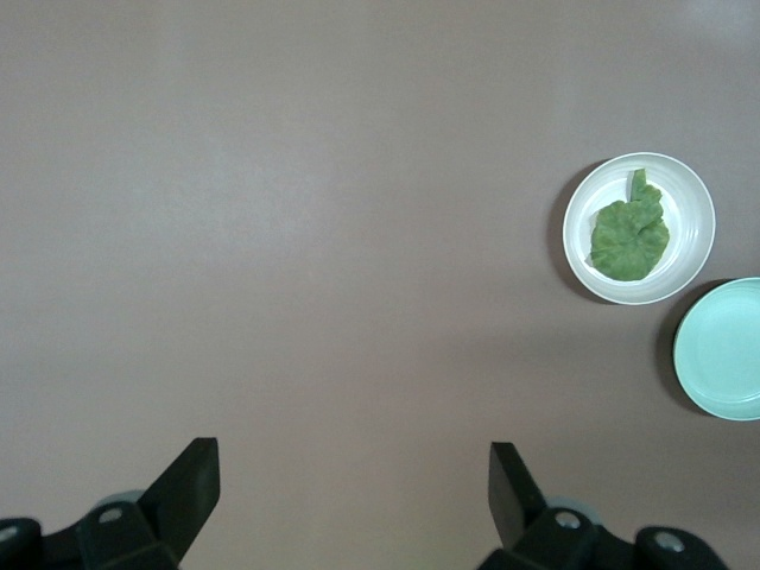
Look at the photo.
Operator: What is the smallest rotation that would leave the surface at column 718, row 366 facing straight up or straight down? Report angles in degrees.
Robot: 1°
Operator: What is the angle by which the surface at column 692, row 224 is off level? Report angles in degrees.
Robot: 20°
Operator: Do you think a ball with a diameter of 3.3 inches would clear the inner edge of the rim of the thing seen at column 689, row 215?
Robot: yep
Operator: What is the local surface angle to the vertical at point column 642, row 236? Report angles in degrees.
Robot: 83°
